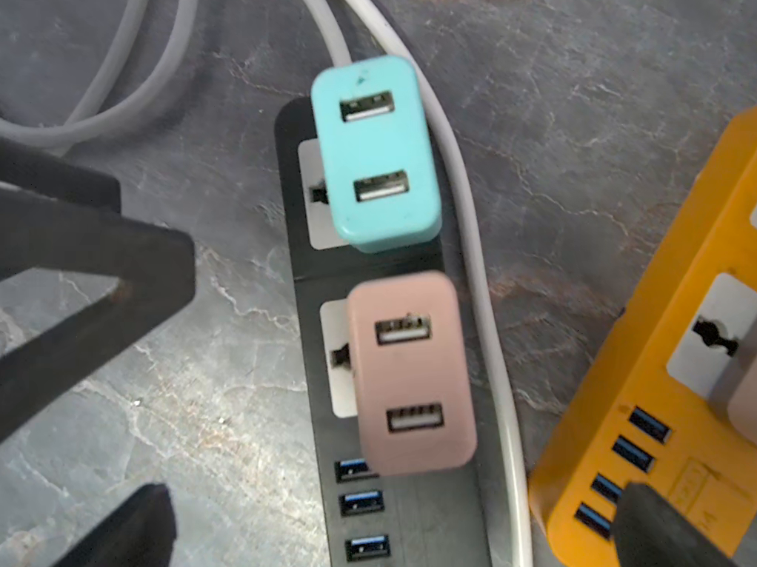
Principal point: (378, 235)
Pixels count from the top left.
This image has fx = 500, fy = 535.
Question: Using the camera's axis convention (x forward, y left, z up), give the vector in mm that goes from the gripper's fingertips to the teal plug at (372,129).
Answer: [23, 3, 72]

